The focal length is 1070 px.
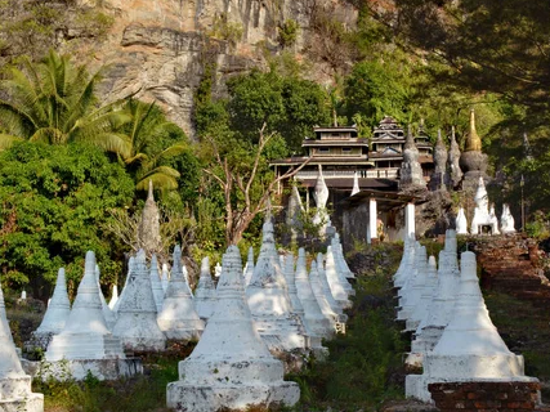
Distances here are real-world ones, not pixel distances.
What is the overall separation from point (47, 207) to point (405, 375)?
72.9ft

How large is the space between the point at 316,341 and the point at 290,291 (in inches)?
27.9

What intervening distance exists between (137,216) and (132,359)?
883 inches

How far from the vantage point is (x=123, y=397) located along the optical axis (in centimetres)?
1015

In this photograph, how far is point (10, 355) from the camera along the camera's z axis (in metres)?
9.50

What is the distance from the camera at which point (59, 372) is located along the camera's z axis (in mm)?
11009

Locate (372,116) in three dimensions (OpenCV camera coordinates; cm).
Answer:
(555, -507, 6036)

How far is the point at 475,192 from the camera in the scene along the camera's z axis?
3858 centimetres

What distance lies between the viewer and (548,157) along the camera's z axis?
1976 cm

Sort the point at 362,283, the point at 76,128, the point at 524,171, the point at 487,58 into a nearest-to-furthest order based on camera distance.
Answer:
the point at 487,58, the point at 524,171, the point at 362,283, the point at 76,128

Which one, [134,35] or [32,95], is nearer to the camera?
[32,95]

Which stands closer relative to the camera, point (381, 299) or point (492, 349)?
point (492, 349)

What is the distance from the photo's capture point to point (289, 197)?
4150cm

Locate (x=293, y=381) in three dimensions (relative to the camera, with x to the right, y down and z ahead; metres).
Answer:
(0.17, 1.65, 10.05)

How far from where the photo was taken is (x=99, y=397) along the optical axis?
10208 mm

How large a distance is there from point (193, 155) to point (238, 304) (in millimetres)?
33763

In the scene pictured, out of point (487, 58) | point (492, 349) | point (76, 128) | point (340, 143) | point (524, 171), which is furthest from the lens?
point (340, 143)

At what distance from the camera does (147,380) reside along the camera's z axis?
10.8 m

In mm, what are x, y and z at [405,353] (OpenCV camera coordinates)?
(1501, 1701, 12338)

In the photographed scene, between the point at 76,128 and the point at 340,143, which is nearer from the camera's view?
the point at 76,128

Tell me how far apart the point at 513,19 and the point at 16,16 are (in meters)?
45.2

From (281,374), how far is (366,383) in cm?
171

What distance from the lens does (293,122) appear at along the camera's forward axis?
5929 centimetres
